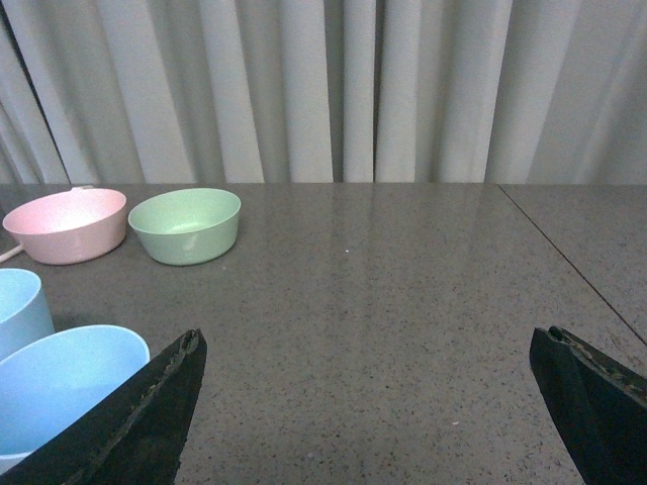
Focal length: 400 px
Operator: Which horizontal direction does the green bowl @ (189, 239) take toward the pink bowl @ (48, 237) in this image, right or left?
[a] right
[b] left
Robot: b
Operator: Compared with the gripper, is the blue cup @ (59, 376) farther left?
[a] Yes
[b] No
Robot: a
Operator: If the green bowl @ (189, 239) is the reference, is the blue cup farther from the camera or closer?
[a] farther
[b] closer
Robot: b
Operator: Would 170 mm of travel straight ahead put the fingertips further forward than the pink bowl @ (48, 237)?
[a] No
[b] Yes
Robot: a
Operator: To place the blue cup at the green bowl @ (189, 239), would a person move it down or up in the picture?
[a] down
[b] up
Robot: b
